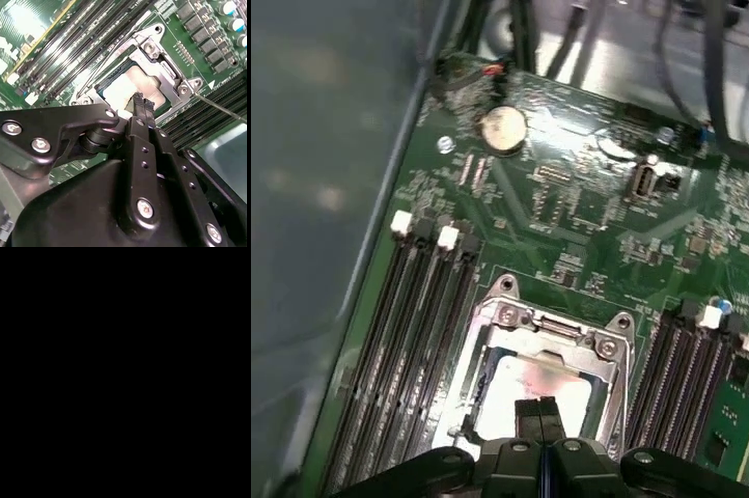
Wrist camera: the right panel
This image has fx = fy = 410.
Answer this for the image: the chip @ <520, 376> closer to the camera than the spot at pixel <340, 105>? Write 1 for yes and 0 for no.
0

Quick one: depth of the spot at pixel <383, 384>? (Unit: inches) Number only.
7.3

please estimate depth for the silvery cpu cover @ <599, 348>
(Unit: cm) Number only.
17.9

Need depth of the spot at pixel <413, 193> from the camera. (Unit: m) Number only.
0.190

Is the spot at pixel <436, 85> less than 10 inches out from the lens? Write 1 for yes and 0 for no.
1

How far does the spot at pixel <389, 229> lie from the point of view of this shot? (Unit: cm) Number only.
18.9

